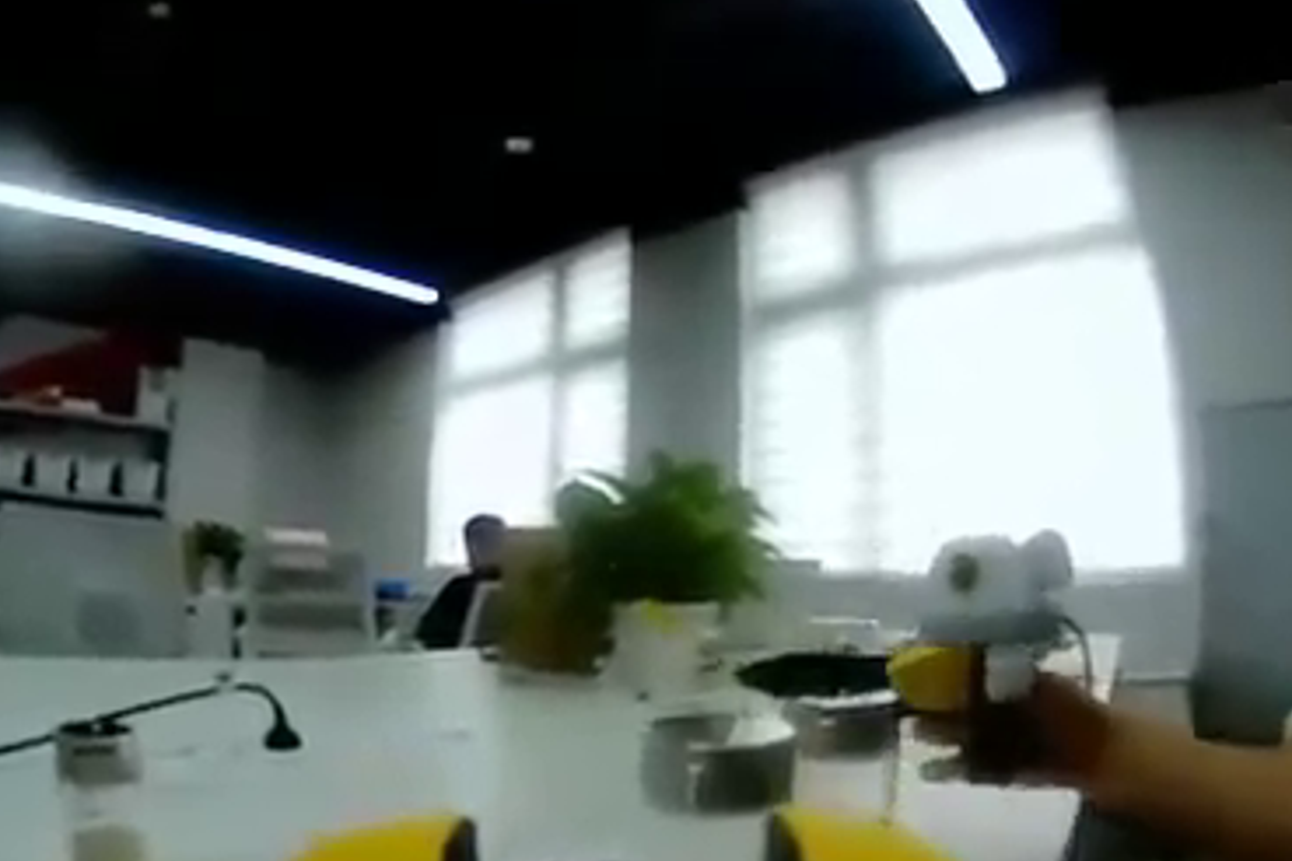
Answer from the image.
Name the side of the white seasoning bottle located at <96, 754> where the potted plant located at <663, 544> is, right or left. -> right
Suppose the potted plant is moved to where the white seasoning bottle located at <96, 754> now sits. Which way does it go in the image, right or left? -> left
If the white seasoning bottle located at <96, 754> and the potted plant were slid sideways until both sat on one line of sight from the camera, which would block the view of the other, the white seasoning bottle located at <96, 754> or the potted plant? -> the white seasoning bottle
